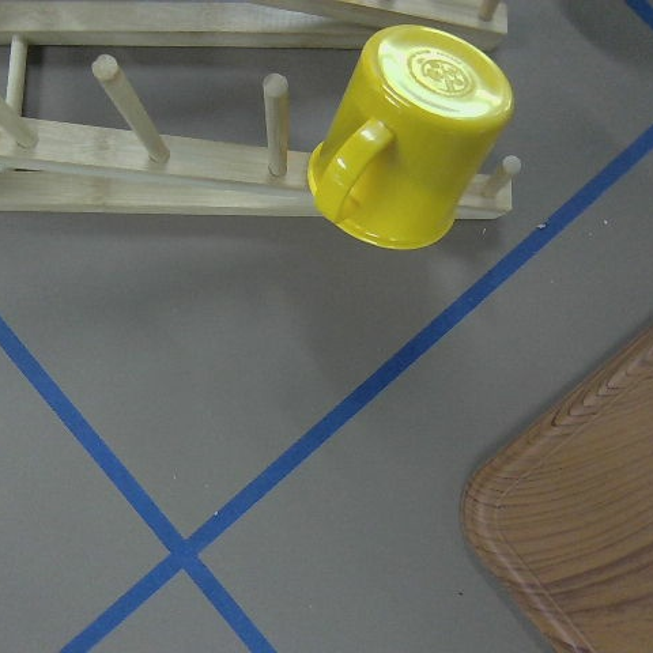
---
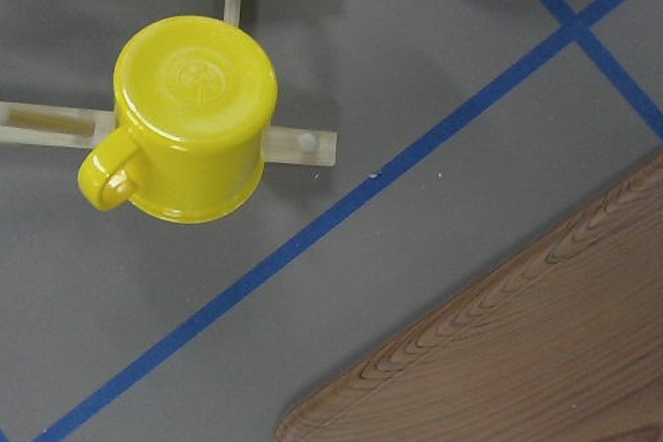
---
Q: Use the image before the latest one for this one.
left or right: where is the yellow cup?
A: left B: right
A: B: right
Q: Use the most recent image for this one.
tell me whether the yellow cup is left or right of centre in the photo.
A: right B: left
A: B: left
